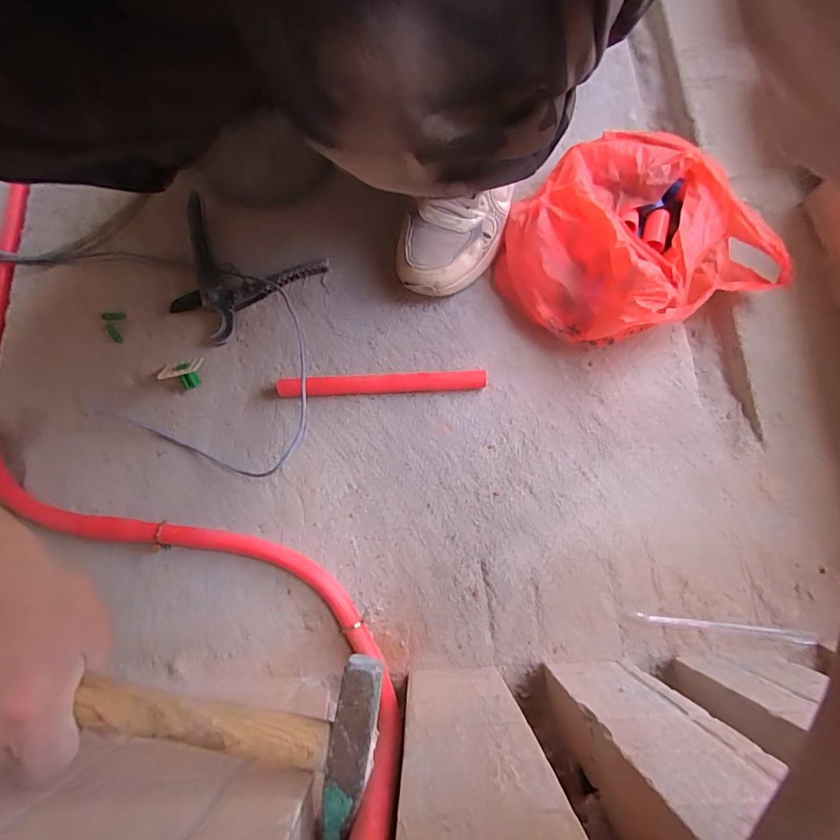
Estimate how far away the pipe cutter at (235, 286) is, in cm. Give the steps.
Edge pixels: (188, 196), (328, 270)
Actual size parallel to the image plane ≈ 18.9 cm
Size in pixels = sqrt((328 - 188)^2 + (270 - 196)^2) = 158 px
Focal length ≈ 450 px
Depth = focal length * actual size / size in pixels = 450 * 18.9 / 158 = 53.8 cm
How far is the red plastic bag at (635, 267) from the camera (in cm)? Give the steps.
Edge pixels: (495, 261), (791, 259)
Actual size parallel to the image plane ≈ 33.0 cm
Size in pixels = sqrt((791 - 495)^2 + (261 - 259)^2) = 296 px
Depth = focal length * actual size / size in pixels = 450 * 33.0 / 296 = 50.2 cm
